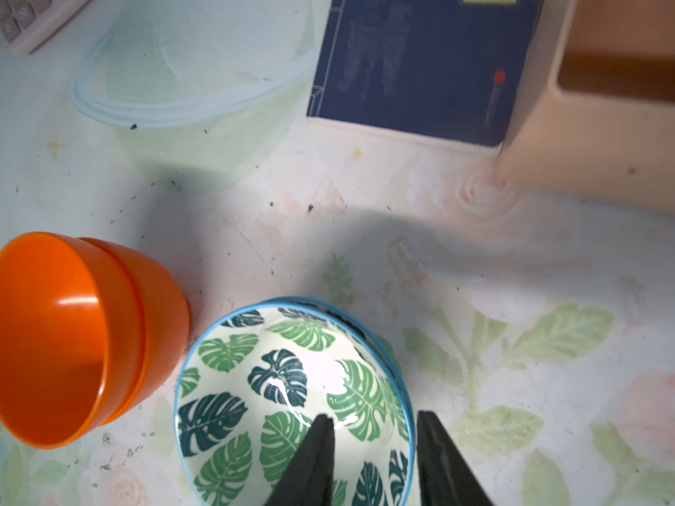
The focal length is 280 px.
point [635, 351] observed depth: 0.141 m
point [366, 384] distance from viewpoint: 0.176 m
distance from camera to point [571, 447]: 0.150 m
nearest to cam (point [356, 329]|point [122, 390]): point [356, 329]
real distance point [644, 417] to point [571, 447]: 0.042 m
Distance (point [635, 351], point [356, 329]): 0.160 m
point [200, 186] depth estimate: 0.245 m
